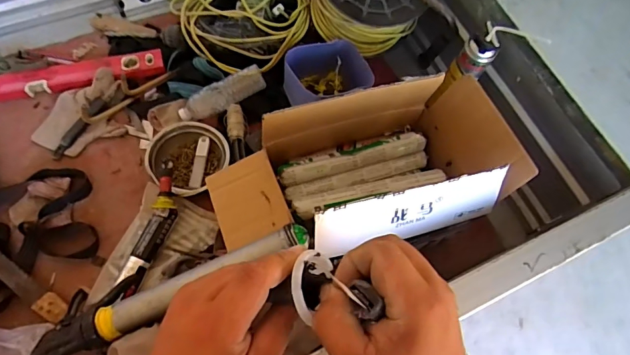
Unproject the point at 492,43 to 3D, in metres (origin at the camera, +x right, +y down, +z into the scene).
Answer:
(0.343, -0.260, 0.829)

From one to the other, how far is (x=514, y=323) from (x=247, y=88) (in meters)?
1.254

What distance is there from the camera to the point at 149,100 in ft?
3.510

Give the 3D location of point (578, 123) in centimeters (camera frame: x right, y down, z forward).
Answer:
(50.0, -10.3, 81.1)

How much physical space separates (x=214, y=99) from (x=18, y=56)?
1.710 feet

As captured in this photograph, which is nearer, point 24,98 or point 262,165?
point 262,165

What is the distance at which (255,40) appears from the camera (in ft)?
3.429

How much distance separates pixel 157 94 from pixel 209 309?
0.917m

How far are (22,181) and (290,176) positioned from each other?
63.4cm

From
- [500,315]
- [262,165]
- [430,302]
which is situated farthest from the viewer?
[500,315]

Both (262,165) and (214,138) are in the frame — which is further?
(214,138)

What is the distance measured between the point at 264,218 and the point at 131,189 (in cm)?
39.3

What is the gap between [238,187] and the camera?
2.650ft

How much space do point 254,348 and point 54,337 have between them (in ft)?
1.883

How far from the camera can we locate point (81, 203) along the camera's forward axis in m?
0.958

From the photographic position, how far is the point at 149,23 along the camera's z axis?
117.5 cm

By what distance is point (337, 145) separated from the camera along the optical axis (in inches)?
36.97

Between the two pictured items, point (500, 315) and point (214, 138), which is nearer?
point (214, 138)

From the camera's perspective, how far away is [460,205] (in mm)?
762

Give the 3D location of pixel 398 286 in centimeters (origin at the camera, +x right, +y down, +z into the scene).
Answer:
(5.2, 6.8, 26.6)

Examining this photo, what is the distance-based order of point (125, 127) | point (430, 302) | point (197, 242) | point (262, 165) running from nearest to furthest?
point (430, 302) → point (262, 165) → point (197, 242) → point (125, 127)

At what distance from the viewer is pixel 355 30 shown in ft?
3.240

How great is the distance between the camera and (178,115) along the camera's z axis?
104.8 cm
